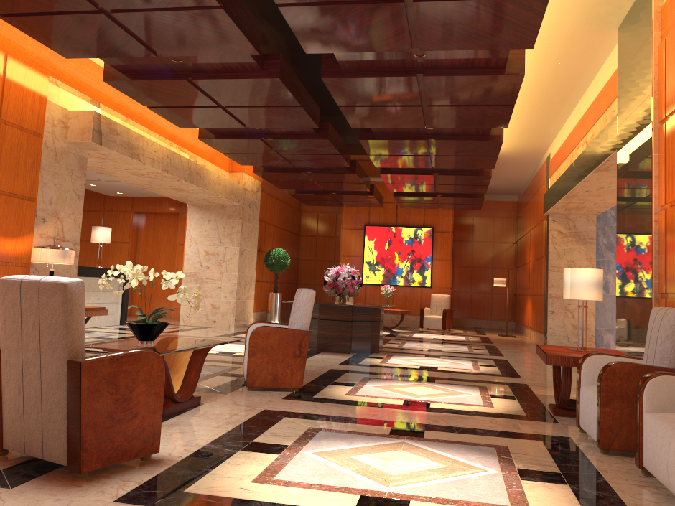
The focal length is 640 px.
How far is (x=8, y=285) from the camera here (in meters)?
3.27

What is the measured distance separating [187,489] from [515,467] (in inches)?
74.3

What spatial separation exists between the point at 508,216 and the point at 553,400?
1436 centimetres

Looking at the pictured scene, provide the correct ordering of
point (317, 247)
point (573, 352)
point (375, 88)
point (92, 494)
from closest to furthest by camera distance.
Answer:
point (92, 494)
point (573, 352)
point (375, 88)
point (317, 247)

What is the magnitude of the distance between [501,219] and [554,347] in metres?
14.4

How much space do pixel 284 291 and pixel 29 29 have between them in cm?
1399

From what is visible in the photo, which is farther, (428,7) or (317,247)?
(317,247)

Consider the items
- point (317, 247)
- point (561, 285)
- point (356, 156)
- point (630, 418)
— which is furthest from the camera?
point (317, 247)

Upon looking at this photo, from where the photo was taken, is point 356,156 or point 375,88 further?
point 356,156

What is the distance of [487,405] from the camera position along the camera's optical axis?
5796mm

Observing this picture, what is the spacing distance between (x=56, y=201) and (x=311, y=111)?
11.7ft

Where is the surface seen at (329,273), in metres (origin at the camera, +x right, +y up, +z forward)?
(-0.13, -0.32, 10.31)

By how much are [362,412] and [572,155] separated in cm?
725

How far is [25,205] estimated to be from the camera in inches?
297

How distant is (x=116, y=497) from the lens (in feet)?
9.44

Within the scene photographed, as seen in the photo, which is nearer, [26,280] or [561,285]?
[26,280]

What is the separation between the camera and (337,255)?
20891 mm

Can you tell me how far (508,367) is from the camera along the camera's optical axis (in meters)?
8.99

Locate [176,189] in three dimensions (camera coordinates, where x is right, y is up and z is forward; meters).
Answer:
(-3.12, 1.24, 12.24)

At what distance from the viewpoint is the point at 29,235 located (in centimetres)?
767

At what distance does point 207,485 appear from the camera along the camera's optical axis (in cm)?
312

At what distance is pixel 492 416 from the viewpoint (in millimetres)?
5292

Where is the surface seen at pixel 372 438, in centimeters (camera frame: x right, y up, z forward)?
(23, -123, 428)
